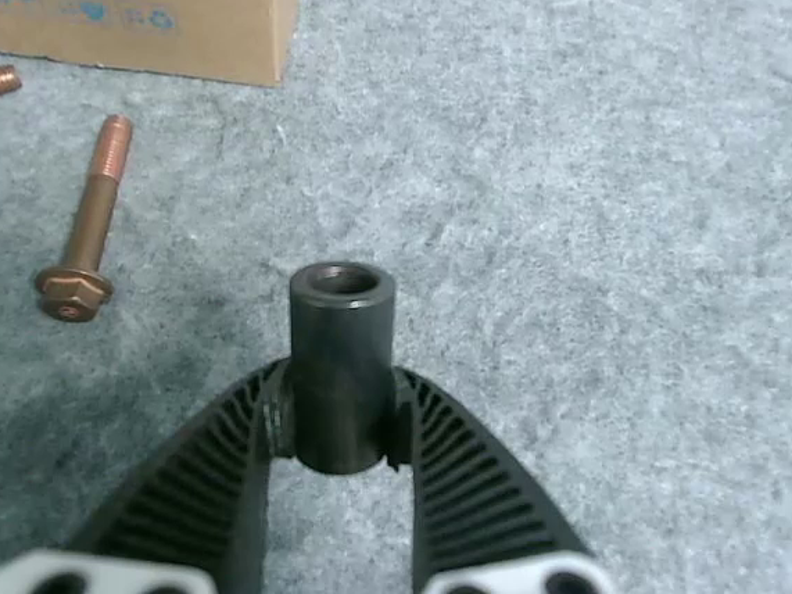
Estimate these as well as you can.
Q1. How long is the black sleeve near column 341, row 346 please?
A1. 41 mm.

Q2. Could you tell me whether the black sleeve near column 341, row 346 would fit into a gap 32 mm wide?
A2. Yes.

